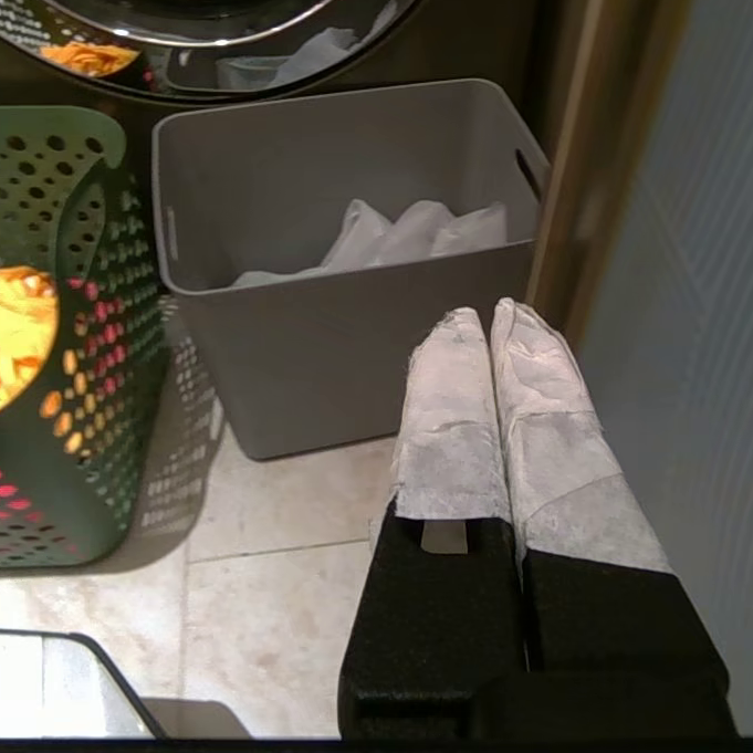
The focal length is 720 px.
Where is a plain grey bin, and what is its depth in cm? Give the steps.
Position in the image: (265, 165)
Opposite edges: (338, 94), (382, 435)
Span in the image = sqrt((382 - 338)^2 + (435 - 94)^2) = 344 px
Actual span: about 37.4 cm
Depth = focal length * actual span / span in the image = 720 * 37.4 / 344 = 78.3 cm
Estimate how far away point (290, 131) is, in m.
0.765
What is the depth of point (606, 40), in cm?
32.7
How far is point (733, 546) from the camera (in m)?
0.387
